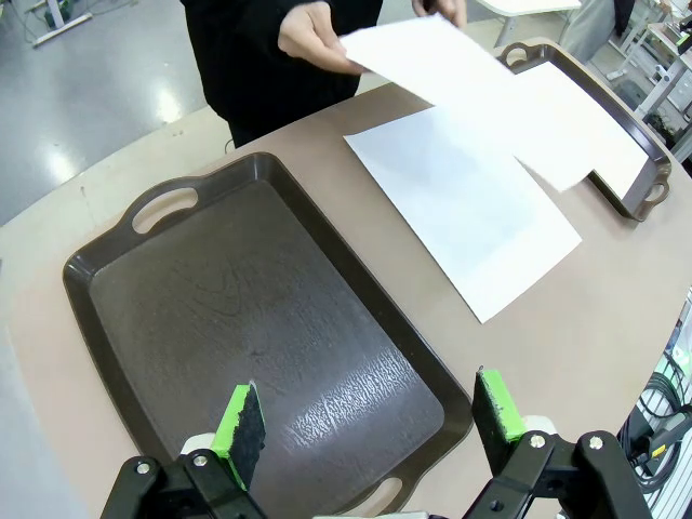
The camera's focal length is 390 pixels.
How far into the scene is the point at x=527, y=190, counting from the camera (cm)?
51.6cm
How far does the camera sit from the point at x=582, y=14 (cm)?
136.6cm
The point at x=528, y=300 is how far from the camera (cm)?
44.5cm
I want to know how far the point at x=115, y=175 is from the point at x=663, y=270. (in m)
1.829m
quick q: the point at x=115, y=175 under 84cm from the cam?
No
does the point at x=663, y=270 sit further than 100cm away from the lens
No
